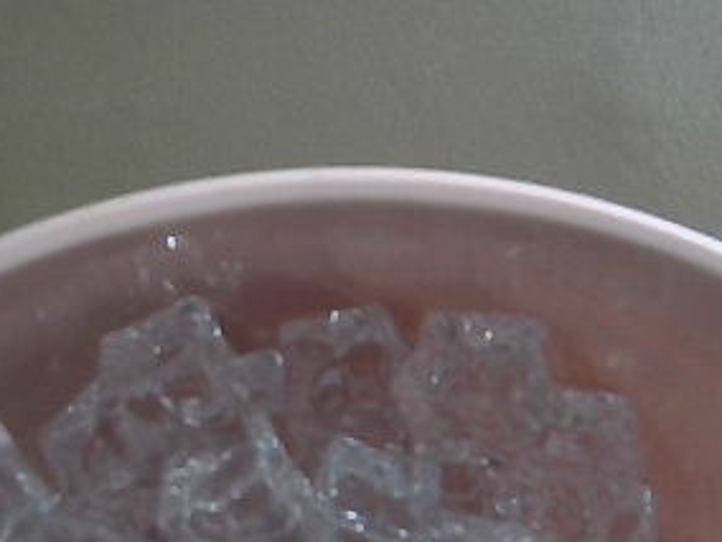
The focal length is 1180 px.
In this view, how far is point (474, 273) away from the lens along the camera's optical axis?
166mm

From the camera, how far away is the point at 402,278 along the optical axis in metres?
0.17

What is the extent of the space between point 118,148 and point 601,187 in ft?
0.30

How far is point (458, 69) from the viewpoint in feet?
0.73

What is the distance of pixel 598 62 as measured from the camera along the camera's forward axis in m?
0.23

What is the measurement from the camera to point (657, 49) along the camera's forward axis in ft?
0.75

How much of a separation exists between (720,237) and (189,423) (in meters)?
0.11

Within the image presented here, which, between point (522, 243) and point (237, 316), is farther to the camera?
point (237, 316)

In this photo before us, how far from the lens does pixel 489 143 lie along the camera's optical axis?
22.6cm

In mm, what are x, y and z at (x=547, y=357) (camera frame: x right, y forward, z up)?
(28, 185, -13)

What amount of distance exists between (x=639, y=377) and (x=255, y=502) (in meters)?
0.06

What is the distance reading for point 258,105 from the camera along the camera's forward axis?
21.9 centimetres

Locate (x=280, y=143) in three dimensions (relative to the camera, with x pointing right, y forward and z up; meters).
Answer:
(-0.015, 0.220, 0.024)

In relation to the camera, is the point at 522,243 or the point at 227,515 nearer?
the point at 522,243

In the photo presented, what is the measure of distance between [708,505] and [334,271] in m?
0.07

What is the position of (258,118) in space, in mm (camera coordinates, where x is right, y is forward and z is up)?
(-19, 219, 29)

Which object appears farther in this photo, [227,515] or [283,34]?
[283,34]

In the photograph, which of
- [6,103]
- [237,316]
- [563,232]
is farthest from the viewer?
[6,103]

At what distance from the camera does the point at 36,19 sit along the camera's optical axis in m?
0.21

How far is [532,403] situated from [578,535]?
24mm

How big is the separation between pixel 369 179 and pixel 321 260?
0.04 metres

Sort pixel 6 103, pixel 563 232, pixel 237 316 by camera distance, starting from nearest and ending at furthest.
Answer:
pixel 563 232
pixel 237 316
pixel 6 103

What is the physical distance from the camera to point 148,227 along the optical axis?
121 mm
